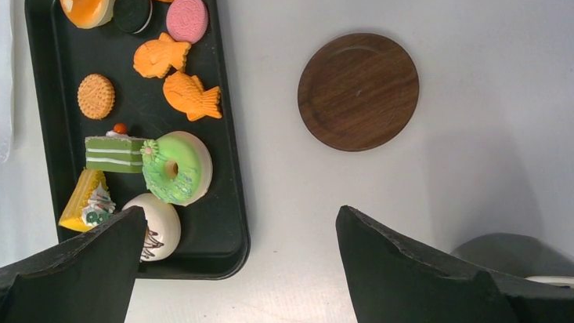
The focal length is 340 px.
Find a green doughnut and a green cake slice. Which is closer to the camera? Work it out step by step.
Green doughnut: pixel (176, 155), depth ~ 30.4 cm
Green cake slice: pixel (113, 155), depth ~ 33.6 cm
Compare the depths: 30.4 < 33.6
Closer to the camera: green doughnut
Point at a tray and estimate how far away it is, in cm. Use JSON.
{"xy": [72, 52], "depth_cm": 38.9}
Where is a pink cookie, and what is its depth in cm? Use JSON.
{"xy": [187, 12], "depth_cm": 31.2}
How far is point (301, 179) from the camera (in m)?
0.29
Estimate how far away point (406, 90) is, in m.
0.24
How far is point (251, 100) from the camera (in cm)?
30.0
